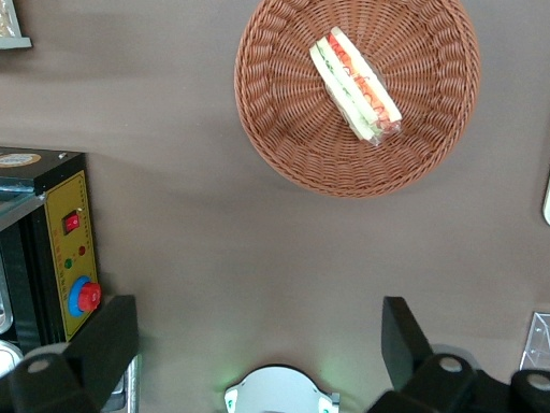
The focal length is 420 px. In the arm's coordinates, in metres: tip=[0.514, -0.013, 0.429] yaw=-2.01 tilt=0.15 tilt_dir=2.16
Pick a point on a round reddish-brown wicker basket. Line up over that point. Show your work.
Round reddish-brown wicker basket: pixel (271, 34)
Where the gripper would land: (306, 118)
Error right in the picture ≈ -0.044 m
Error up in the picture ≈ 0.108 m
Picture right, in the arm's axes = (cos(yaw), sin(yaw)) = (cos(-2.01), sin(-2.01)) = (-0.425, -0.905)
Picture up, in the arm's axes = (-sin(yaw), cos(yaw)) = (0.905, -0.425)
Move = error right · picture right + error up · picture up = -0.044 · (-0.425, -0.905) + 0.108 · (0.905, -0.425) = (0.116, -0.006) m
New position = tip + move = (0.514, -0.013) + (0.116, -0.006) = (0.630, -0.019) m
Length of the move = √(0.116² + (-0.006)²) = 0.116 m
Lined up before the move (within 0.02 m)? 0.116 ≥ 0.02, so no
